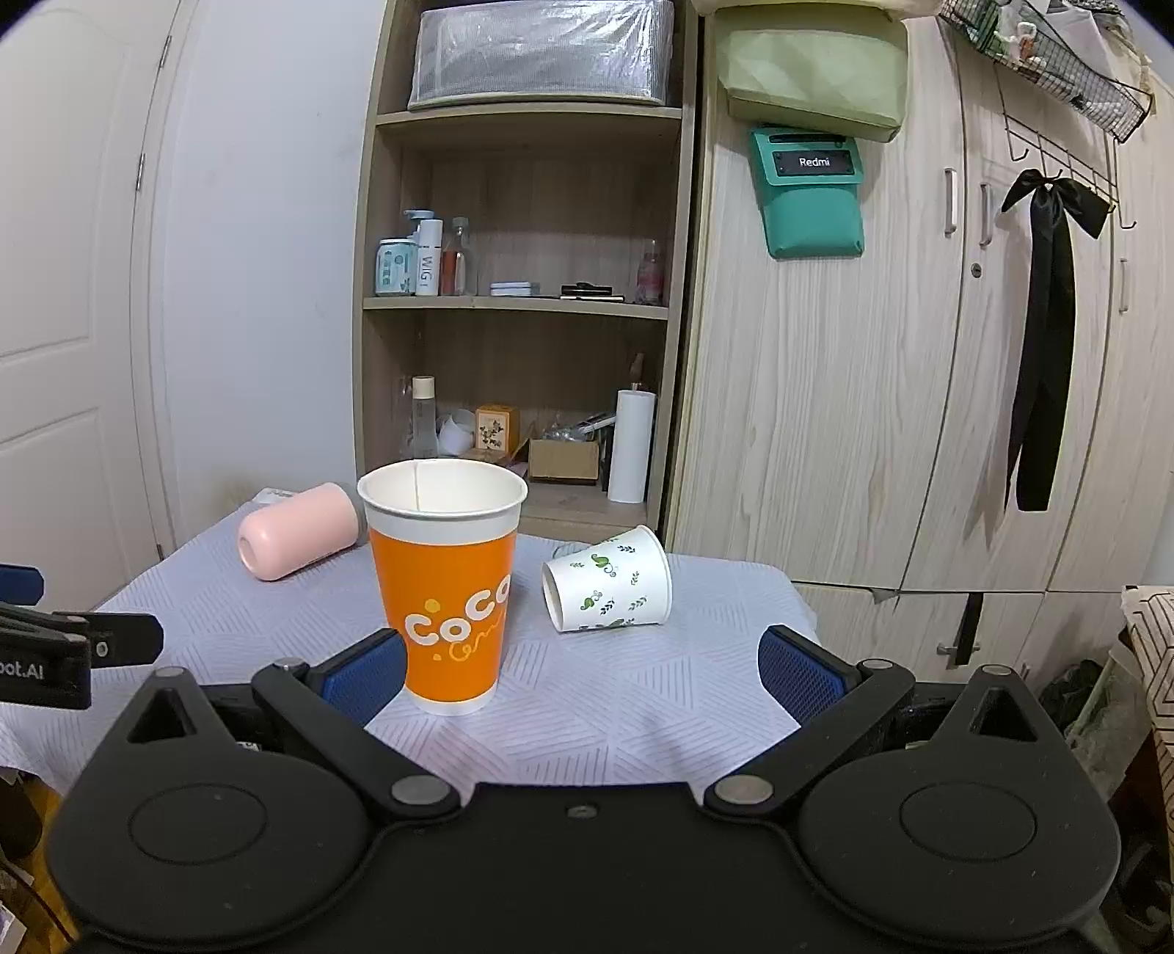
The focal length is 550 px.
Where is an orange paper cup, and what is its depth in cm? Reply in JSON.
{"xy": [448, 586], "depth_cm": 26.3}
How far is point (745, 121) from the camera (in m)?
0.550
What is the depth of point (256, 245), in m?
1.049
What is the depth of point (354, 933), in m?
0.034
